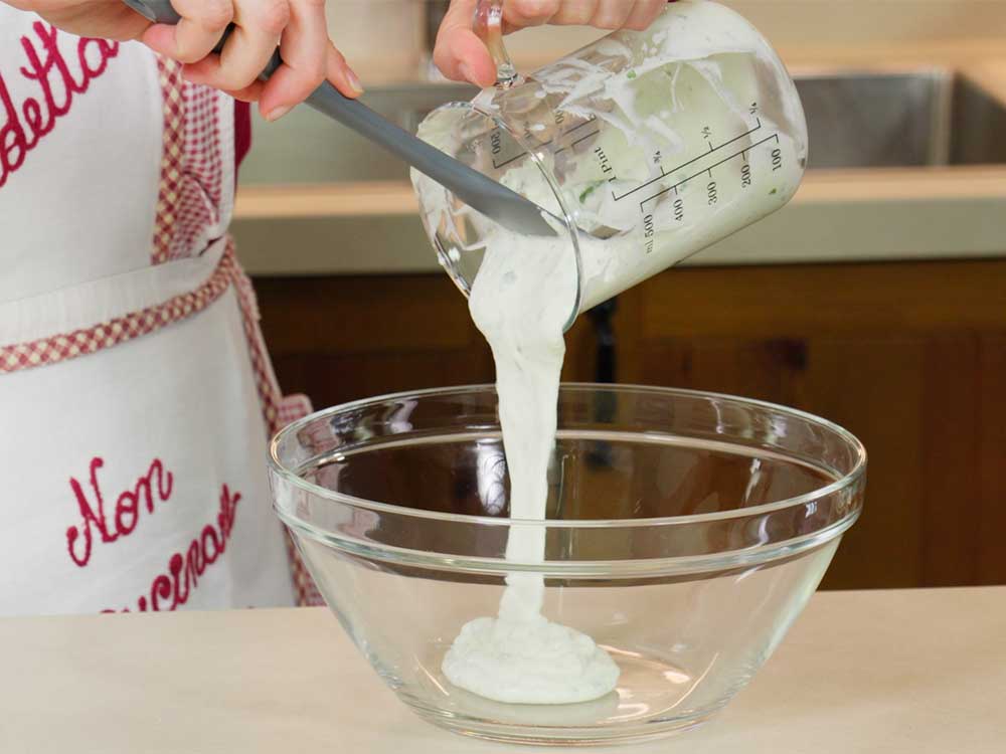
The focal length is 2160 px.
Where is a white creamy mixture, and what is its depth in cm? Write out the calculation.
Position in the image: (527, 422)
Edges: (523, 237), (527, 700)
Span in pixels = sqrt((527 - 523)**2 + (700 - 237)**2) = 463 px
True span ~ 21.3 cm
Depth = focal length * true span / span in pixels = 2160 * 21.3 / 463 = 99.4 cm
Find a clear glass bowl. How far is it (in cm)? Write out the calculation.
Position in the image: (616, 542)
Edges: (290, 530), (837, 546)
Span in pixels = sqrt((837 - 290)**2 + (546 - 530)**2) = 547 px
True span ~ 24.0 cm
Depth = focal length * true span / span in pixels = 2160 * 24.0 / 547 = 94.8 cm
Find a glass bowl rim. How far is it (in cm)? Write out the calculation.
Position in the image: (553, 523)
Edges: (272, 462), (863, 462)
Span in pixels = 863 - 272 = 591 px
True span ~ 25.2 cm
Depth = focal length * true span / span in pixels = 2160 * 25.2 / 591 = 92.1 cm
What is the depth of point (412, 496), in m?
1.072
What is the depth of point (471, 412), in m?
1.081
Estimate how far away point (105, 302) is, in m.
1.265
